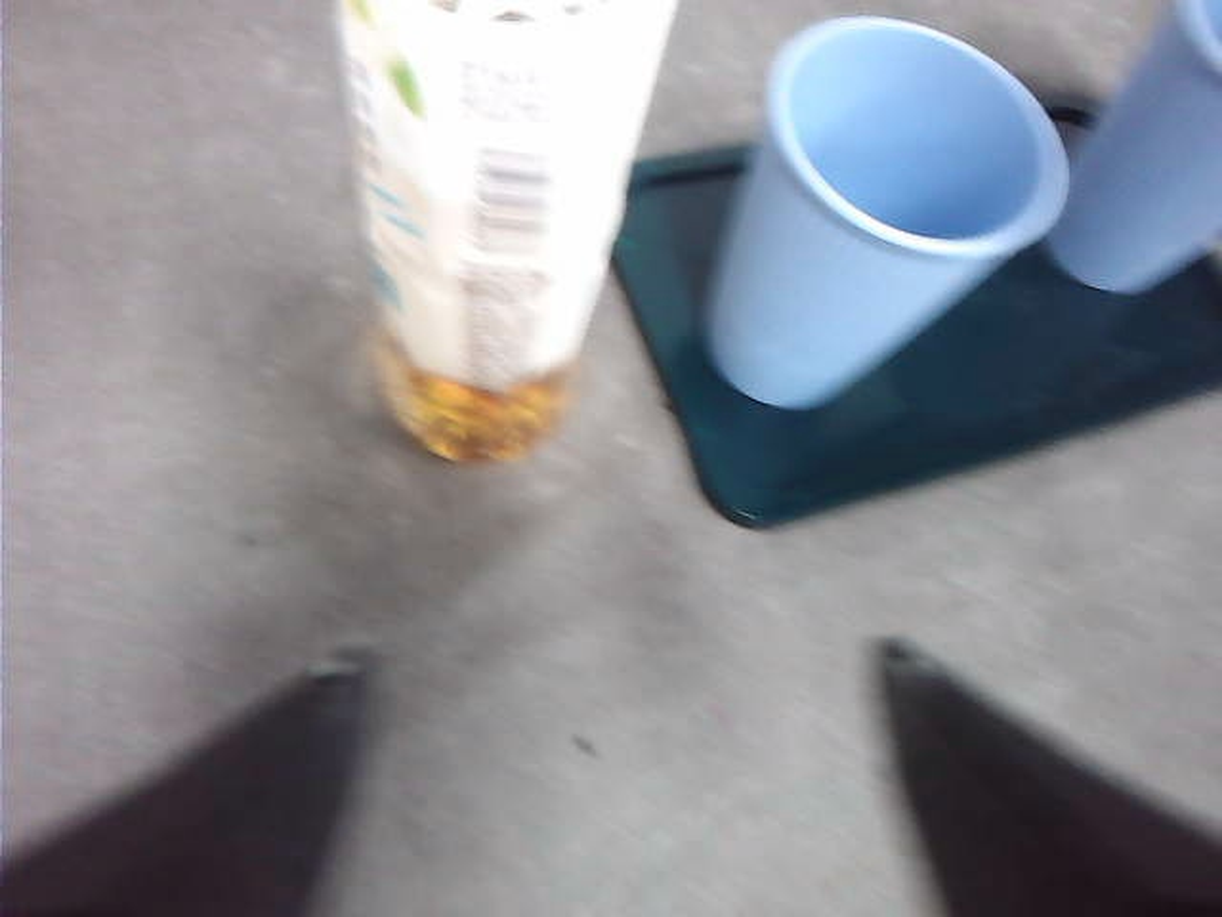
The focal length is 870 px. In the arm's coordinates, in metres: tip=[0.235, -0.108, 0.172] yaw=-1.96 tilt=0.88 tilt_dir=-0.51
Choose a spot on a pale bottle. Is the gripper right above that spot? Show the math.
Pale bottle: at (495, 193)
Spot straight below the gripper: (553, 820)
Gap right in the picture ≈ -0.026 m
Gap up in the picture ≈ 0.111 m
Picture right, in the arm's axes = (cos(yaw), sin(yaw)) = (cos(-1.96), sin(-1.96)) = (-0.379, -0.925)
Picture up, in the arm's axes = (-sin(yaw), cos(yaw)) = (0.925, -0.379)
Move = gap right × picture right + gap up × picture up = -0.026 × (-0.379, -0.925) + 0.111 × (0.925, -0.379) = (0.113, -0.018) m
New position = tip + move = (0.235, -0.108) + (0.113, -0.018) = (0.348, -0.126) m
Distance to move = √(0.113² + (-0.018)²) = 0.114 m
Lined up (within 0.02 m)? 0.114 ≥ 0.02, so no
